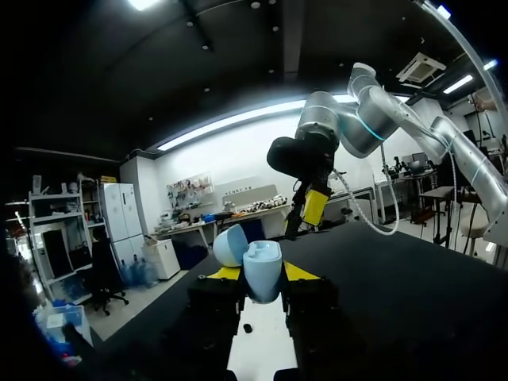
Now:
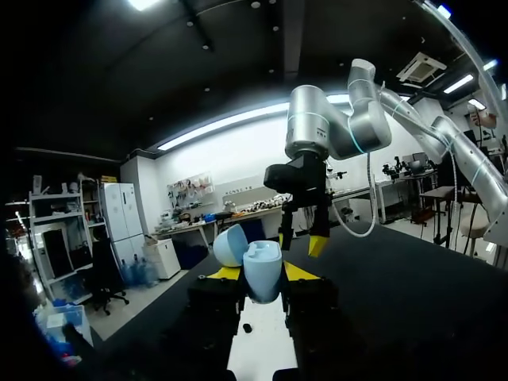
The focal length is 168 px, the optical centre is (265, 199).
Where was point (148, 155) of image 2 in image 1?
[147, 156]
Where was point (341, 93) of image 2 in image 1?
[342, 93]
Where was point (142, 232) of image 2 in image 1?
[142, 233]
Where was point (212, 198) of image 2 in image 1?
[211, 199]
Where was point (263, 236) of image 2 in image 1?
[263, 237]
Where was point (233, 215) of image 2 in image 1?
[233, 215]
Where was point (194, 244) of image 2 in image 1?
[193, 244]
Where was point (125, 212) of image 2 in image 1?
[124, 212]
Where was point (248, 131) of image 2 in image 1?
[247, 131]
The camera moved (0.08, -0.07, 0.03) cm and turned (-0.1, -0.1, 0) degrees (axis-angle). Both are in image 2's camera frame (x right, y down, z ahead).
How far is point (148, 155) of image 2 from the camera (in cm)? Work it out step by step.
Match in image 1: (147, 156)
Lens distortion: too large to triangulate
Depth ≈ 319.3 cm
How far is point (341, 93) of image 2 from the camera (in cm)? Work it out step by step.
Match in image 1: (342, 93)
Lens distortion: too large to triangulate
Depth ≈ 248.6 cm
